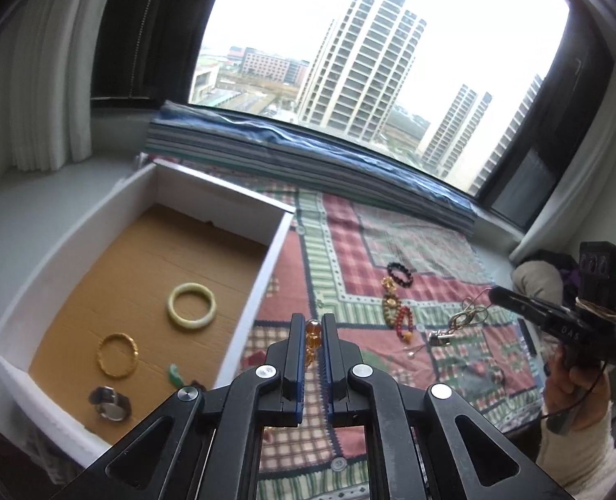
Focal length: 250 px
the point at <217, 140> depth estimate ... 61.9 centimetres
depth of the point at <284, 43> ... 58.8 centimetres
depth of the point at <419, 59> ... 62.9 centimetres
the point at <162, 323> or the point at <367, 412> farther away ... the point at <162, 323>
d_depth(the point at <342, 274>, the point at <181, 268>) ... 13.4 centimetres
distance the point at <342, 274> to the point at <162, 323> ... 36.8 centimetres
